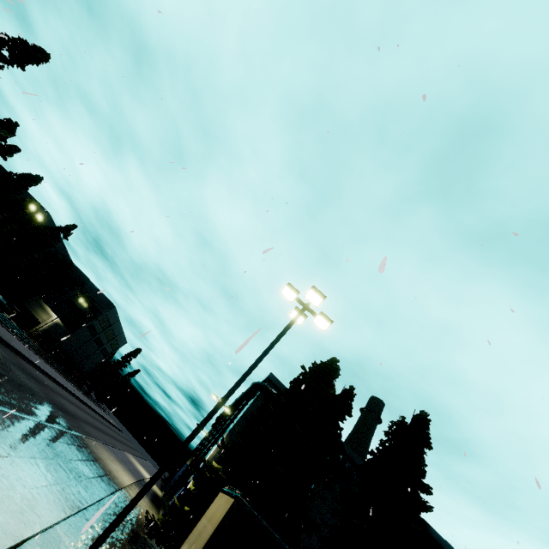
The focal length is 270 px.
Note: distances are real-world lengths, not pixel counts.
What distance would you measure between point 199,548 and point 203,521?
136 cm

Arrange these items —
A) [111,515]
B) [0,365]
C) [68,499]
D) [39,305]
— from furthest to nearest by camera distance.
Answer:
[39,305]
[0,365]
[111,515]
[68,499]

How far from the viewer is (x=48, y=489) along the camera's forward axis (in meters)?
9.09

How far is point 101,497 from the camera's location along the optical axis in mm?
13477

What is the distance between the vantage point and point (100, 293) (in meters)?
64.9

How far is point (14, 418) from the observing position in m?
11.4

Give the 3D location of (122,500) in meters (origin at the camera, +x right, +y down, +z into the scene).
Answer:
(-9.76, 14.49, 17.59)

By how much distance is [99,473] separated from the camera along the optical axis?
16969 millimetres

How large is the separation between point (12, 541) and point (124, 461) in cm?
3394

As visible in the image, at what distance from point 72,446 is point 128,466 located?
65.9ft

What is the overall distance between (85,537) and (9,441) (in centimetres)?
413

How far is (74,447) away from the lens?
54.2 ft

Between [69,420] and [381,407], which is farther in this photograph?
[381,407]

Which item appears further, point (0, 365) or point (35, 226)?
point (35, 226)

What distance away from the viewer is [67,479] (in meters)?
11.3

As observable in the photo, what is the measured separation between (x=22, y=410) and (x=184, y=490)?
54.1ft

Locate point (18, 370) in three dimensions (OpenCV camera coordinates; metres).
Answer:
(-20.23, 7.56, 21.69)

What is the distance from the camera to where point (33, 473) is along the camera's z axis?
356 inches

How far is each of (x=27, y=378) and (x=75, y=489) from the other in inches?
626

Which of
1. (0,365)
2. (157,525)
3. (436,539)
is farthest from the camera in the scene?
(436,539)

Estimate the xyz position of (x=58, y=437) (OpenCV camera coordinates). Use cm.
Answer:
(-1190, 901, 1514)

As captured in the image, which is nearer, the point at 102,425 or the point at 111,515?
the point at 111,515

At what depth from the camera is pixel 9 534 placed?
581 cm
